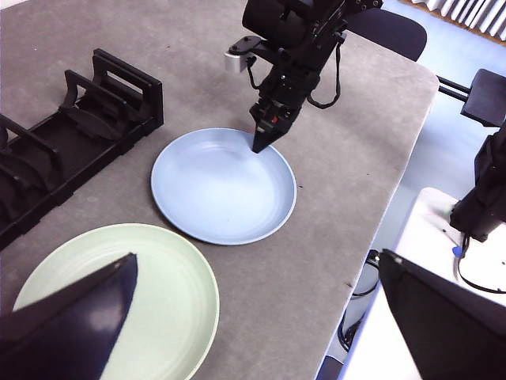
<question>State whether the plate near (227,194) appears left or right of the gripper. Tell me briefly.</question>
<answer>Confirmed: left.</answer>
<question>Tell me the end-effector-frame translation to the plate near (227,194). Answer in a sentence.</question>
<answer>The gripper should go 4.6 cm left, 11.2 cm down and 36.3 cm forward.</answer>
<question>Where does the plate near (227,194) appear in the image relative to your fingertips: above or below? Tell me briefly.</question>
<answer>In the image, the plate near (227,194) is above the fingertips.</answer>
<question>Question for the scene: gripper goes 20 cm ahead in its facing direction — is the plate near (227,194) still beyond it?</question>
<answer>Yep.</answer>
